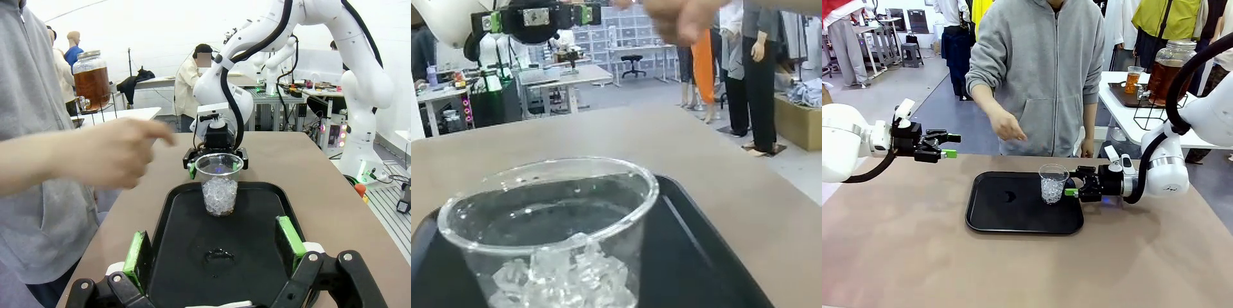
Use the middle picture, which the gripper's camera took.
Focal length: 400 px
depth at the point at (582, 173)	0.2 m
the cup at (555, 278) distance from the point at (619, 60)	6.5 m
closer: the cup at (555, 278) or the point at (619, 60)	the cup at (555, 278)
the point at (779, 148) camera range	3.3 m
